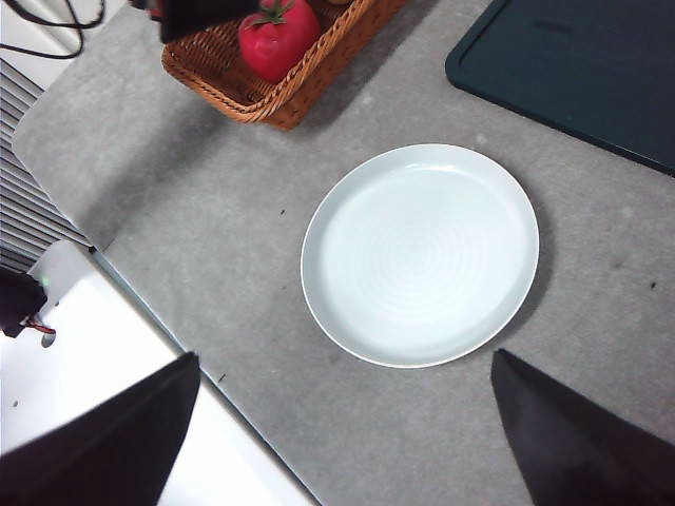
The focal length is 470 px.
the grey plate at (419, 253) depth estimate: 377 mm
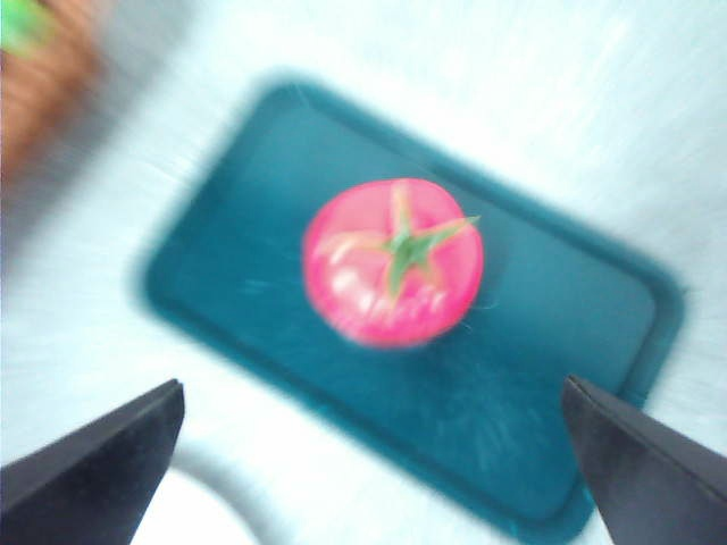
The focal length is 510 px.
the tray at (545, 341) depth estimate: 264 mm
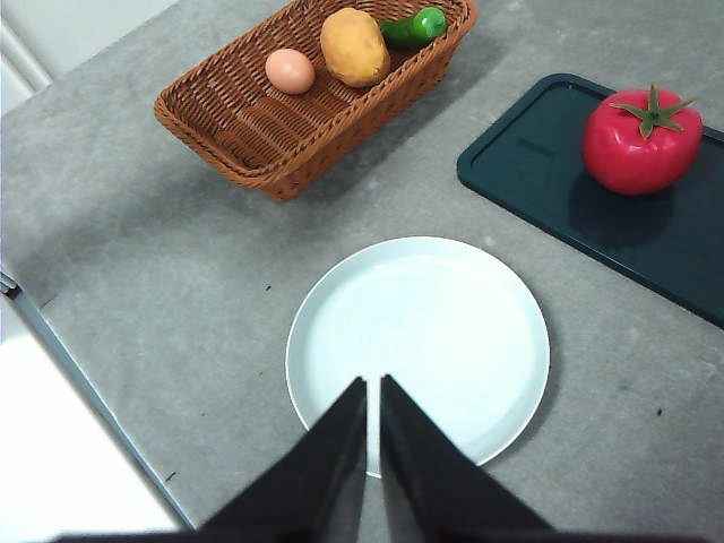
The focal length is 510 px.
the plate at (419, 341) depth estimate: 378 mm
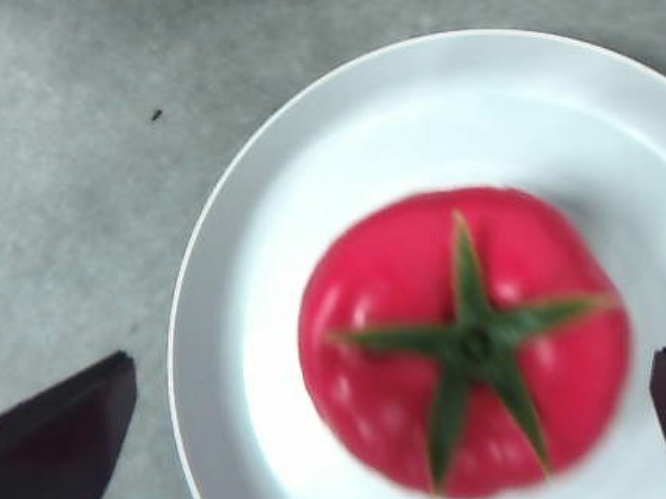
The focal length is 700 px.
the tomato at (465, 337) depth estimate: 148 mm
